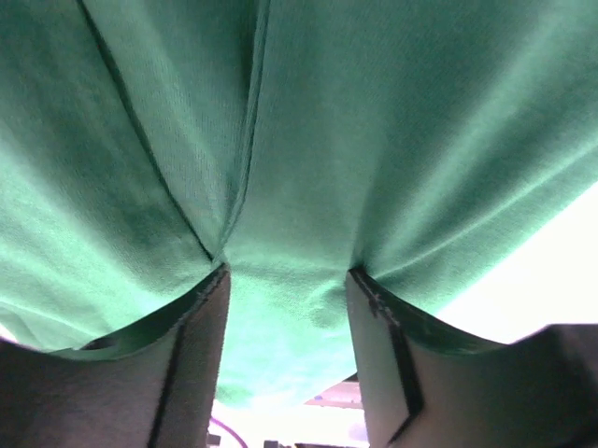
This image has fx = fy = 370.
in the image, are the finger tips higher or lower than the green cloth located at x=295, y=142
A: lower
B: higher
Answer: A
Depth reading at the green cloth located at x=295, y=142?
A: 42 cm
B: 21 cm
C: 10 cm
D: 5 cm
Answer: C
